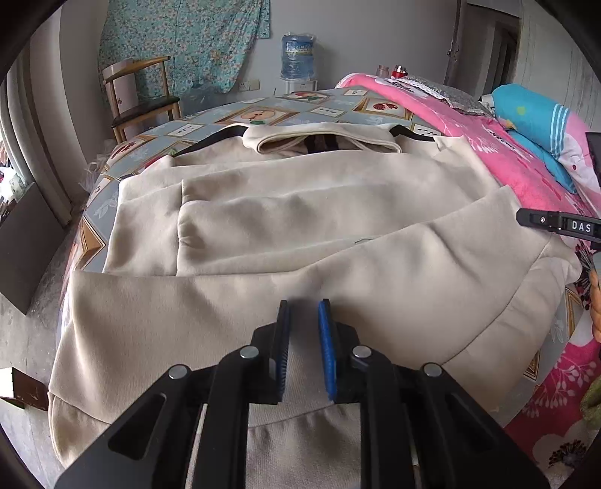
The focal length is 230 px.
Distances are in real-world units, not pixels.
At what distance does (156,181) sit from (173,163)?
0.043 metres

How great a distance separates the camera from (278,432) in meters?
0.082

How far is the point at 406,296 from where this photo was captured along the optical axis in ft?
0.396

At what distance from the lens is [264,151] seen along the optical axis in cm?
23.6

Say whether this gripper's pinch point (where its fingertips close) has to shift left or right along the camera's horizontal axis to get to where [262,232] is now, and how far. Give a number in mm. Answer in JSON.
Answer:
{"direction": "left", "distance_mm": 25}

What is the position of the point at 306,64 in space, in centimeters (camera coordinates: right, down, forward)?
(4.2, -146.4, 135.4)

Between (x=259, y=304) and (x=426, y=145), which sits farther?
(x=426, y=145)

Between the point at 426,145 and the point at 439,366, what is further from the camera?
the point at 426,145

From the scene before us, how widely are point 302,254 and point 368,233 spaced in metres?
0.054

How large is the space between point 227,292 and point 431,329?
0.380ft

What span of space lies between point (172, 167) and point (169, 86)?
177.7 cm

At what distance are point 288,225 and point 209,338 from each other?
90 millimetres

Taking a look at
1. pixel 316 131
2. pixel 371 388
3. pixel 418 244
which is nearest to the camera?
pixel 371 388

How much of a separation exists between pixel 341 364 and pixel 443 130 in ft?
1.782

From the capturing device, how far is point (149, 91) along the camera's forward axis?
45.65 inches

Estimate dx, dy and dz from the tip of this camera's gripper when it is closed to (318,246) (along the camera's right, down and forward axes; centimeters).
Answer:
(1.1, -3.9, 1.6)

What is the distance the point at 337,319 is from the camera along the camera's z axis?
115 mm

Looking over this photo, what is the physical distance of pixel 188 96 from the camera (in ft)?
4.016

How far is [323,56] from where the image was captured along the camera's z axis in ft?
4.757

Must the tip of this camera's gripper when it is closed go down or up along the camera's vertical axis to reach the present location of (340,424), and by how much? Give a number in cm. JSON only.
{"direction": "down", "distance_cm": 4.4}

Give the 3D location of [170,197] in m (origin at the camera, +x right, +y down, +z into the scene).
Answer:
(-0.112, -0.048, 0.172)

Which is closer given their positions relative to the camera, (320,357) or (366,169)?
(320,357)

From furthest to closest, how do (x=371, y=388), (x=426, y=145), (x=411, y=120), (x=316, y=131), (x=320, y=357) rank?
(x=411, y=120), (x=426, y=145), (x=316, y=131), (x=320, y=357), (x=371, y=388)

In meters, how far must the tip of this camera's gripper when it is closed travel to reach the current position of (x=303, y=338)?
0.024

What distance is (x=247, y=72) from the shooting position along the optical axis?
1.414 m

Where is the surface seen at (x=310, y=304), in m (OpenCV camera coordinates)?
(0.005, 0.026, 0.118)

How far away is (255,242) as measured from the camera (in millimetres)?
149
